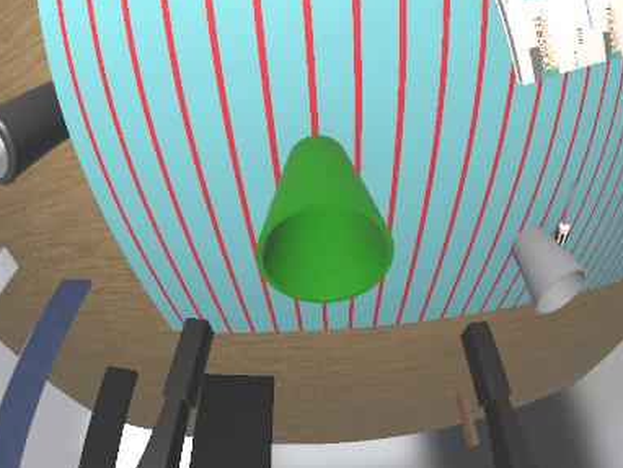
Of the point at (222, 276) and the cup @ (323, 237), the lower depth value goes to the cup @ (323, 237).
The depth of the screwdriver @ (563, 225) is 261 millimeters.
From the viewpoint, the point at (28, 256) is farther than the point at (413, 56) by approximately 969 millimeters.
The point at (478, 44) sits 165 millimeters from the camera.
Out of the point at (129, 72) and the point at (59, 132), closest to the camera is the point at (129, 72).
By my estimate, the point at (341, 121) is 210 millimeters from the camera.
